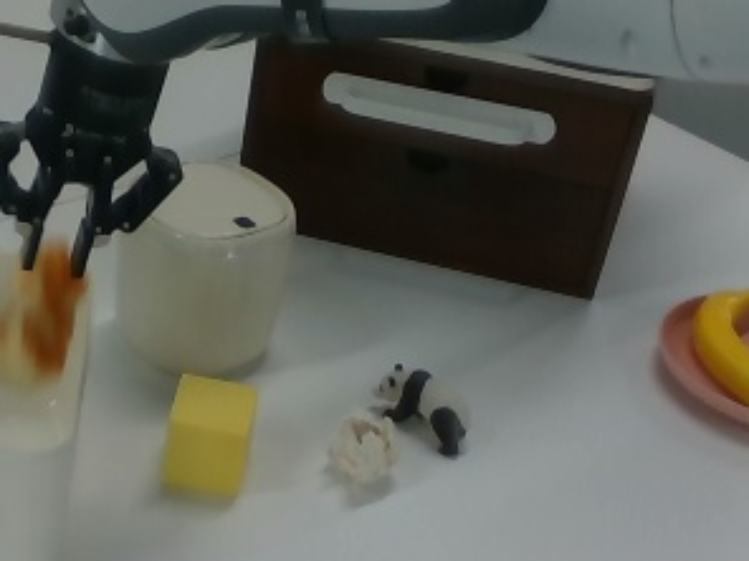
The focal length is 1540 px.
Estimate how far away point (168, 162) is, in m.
1.013
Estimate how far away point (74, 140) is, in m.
0.988
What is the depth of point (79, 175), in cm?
100.5
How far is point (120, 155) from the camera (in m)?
0.999
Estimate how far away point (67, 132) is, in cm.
98.4
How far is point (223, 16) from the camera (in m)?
0.751
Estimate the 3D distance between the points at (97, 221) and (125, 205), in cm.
2.4
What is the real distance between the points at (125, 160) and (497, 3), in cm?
36.9
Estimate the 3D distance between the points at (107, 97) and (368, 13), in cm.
26.7
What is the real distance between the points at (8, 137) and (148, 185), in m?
0.099
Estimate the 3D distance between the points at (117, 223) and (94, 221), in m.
0.018
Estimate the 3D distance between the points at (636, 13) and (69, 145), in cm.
40.9
